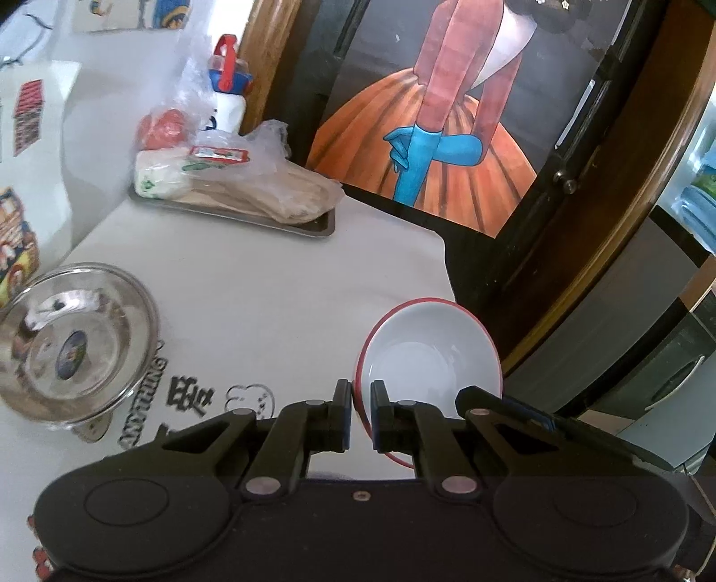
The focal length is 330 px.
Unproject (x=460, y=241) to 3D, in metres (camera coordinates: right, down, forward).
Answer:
(0.304, -0.206, 0.984)

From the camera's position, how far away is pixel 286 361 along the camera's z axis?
0.299 metres

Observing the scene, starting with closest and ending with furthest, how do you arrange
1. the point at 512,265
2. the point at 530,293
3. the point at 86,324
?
1. the point at 86,324
2. the point at 530,293
3. the point at 512,265

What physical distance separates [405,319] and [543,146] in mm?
882

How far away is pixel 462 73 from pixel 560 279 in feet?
2.032

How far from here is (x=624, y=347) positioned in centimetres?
59.5

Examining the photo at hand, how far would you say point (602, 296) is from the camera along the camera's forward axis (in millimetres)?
714

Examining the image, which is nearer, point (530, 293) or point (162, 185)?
point (162, 185)

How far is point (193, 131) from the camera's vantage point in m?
0.372

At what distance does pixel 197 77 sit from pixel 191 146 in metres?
0.106

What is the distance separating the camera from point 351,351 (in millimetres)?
336

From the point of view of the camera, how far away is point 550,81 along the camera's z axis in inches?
24.27

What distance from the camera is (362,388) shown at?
0.511 feet

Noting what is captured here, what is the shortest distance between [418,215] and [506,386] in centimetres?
61.4

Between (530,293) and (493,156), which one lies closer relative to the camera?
(493,156)

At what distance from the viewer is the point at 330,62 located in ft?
1.998

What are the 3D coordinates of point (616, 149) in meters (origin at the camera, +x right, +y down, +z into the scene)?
(0.716, -0.449, 0.654)

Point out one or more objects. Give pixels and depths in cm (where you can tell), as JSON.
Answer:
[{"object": "tray", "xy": [313, 226], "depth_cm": 45.3}, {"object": "white-covered table", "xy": [268, 287], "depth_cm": 35.5}, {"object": "shiny steel dish", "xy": [72, 340]}]
